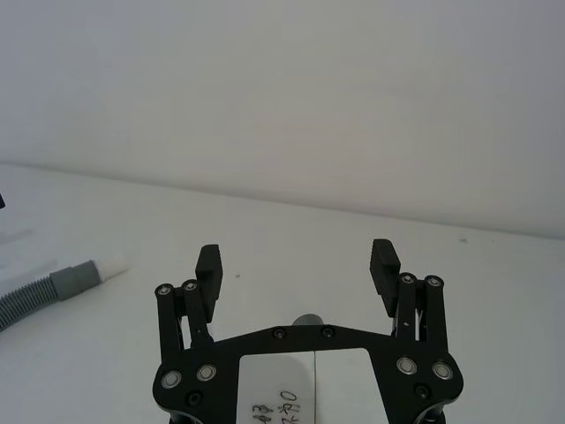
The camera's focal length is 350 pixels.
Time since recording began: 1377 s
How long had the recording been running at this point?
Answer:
1377 s
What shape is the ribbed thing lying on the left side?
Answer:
a curved tube
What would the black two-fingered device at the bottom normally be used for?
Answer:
gripping and picking up objects
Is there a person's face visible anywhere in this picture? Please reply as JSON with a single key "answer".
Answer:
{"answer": "no"}
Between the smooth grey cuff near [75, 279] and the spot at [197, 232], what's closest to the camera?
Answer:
smooth grey cuff near [75, 279]
